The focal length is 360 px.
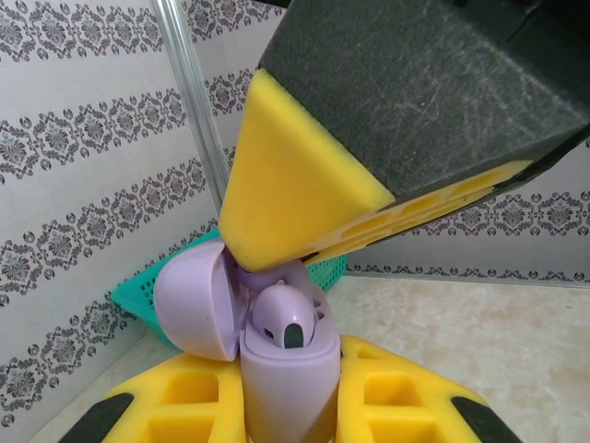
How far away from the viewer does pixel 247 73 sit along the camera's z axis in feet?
2.138

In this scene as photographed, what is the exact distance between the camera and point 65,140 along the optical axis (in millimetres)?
505

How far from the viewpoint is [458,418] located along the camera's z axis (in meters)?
0.058

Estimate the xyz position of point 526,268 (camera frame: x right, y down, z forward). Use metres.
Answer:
(0.387, 0.071, 0.585)

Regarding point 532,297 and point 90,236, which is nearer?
point 532,297

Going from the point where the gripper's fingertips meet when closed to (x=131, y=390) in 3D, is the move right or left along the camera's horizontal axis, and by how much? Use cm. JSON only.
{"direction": "left", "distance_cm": 2.9}

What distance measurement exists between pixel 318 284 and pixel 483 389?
264 millimetres

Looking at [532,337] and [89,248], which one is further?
[89,248]

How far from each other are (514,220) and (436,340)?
24.9 centimetres

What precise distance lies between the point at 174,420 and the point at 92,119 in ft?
1.918

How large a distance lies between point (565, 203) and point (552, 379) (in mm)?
276

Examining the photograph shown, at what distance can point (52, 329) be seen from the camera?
0.483 metres

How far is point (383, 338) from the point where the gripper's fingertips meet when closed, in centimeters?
42.7

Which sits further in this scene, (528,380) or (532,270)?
(532,270)

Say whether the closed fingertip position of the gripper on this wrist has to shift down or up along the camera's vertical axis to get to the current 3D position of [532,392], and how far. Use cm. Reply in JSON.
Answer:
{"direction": "down", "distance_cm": 13.7}

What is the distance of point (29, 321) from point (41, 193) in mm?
166

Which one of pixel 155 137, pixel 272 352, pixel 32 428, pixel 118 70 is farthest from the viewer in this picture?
pixel 155 137

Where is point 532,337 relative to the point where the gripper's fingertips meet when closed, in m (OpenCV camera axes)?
(0.290, 0.100, 0.335)

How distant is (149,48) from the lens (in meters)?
0.633

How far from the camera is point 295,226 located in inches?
2.74

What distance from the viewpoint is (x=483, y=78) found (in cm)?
5.4

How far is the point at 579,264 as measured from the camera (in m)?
0.548

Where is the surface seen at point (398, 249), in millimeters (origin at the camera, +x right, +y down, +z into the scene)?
(204, 47, 674)

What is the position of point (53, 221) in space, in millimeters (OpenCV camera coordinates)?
(-320, -5, 489)

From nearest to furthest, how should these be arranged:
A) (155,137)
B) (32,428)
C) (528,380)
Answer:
(528,380) → (32,428) → (155,137)

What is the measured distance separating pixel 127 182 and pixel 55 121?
135mm

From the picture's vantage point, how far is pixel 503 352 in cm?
41.8
